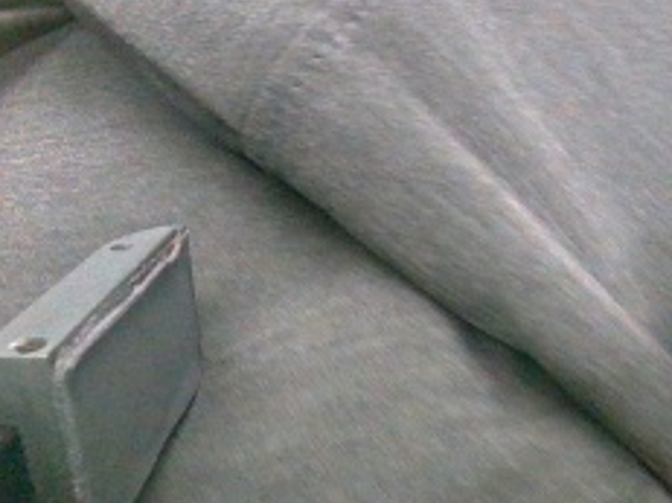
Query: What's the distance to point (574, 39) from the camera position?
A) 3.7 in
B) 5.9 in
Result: B
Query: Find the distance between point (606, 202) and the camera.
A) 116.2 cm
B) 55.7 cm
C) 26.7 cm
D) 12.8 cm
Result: D
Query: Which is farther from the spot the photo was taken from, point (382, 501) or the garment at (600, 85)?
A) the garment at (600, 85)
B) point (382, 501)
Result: A
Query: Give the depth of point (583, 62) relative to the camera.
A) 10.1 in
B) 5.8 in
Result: B
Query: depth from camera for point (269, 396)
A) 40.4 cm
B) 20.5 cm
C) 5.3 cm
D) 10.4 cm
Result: D
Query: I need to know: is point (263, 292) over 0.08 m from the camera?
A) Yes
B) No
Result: A
